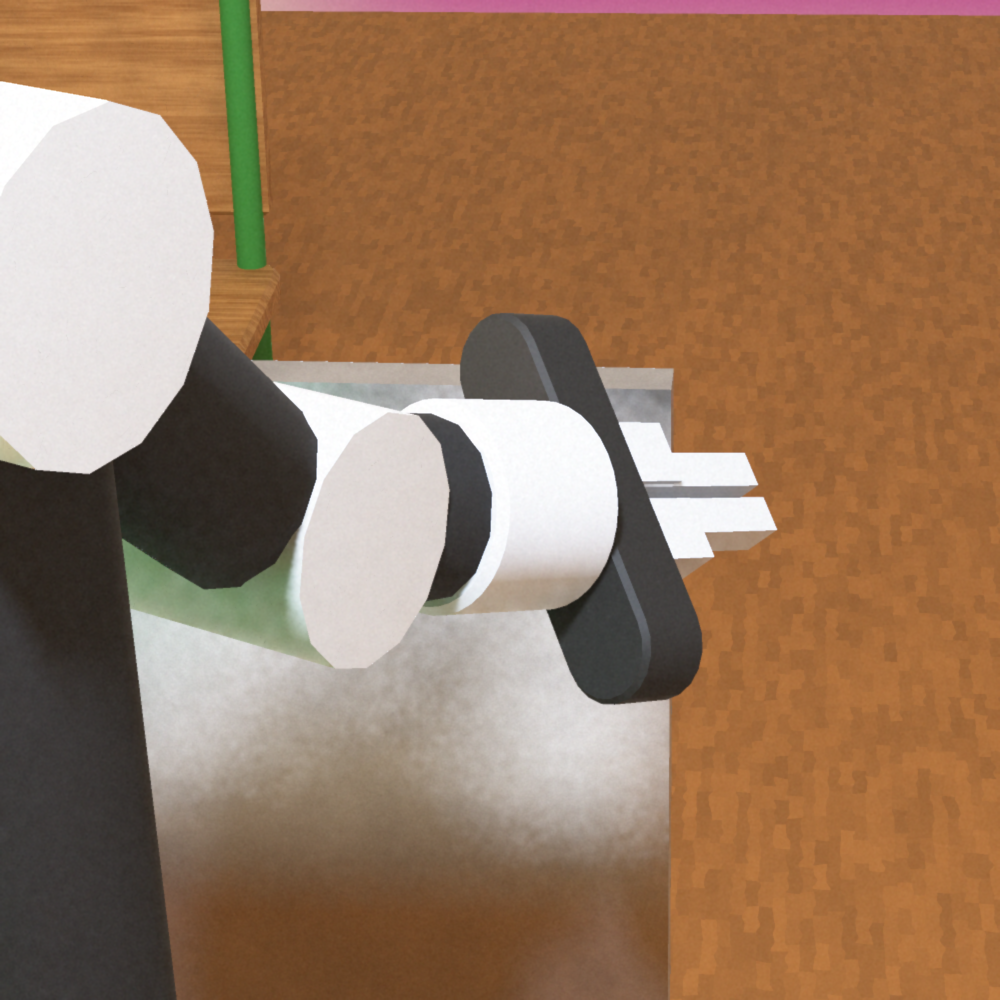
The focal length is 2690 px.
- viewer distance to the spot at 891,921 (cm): 235.6
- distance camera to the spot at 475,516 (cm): 85.5
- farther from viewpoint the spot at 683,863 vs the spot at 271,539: spot at 683,863
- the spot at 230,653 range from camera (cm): 106.1
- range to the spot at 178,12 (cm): 245.4
